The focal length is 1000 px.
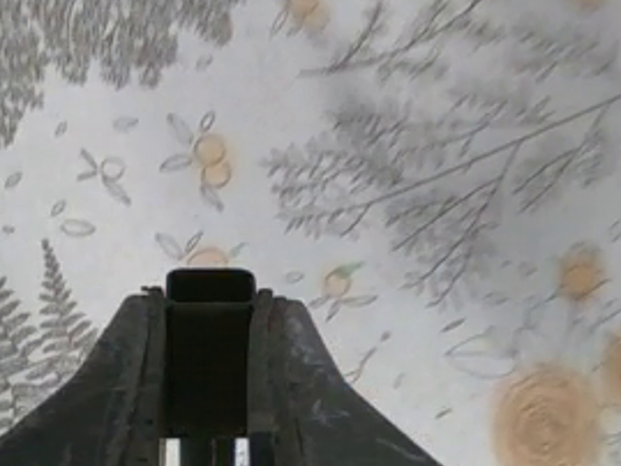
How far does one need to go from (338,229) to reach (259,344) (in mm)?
202

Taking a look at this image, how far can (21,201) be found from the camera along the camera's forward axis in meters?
0.287

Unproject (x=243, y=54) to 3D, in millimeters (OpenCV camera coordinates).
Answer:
(-22, -58, 317)

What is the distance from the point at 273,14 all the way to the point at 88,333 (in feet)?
0.388

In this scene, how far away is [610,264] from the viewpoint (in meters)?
0.355

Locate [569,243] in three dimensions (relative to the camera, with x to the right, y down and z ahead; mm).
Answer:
(88, 3, 350)

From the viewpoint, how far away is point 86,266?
0.958 feet

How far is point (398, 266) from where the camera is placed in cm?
32.7

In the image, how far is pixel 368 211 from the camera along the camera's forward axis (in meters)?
0.326

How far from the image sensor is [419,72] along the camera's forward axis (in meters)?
0.338

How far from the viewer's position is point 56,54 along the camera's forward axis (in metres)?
0.296

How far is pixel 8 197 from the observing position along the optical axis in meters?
0.286

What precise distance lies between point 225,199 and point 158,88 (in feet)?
0.132

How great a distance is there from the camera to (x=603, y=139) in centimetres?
36.0

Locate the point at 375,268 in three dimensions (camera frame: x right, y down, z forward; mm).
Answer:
(20, 11, 324)

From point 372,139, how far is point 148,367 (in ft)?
0.744

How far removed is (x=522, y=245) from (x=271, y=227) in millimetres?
90
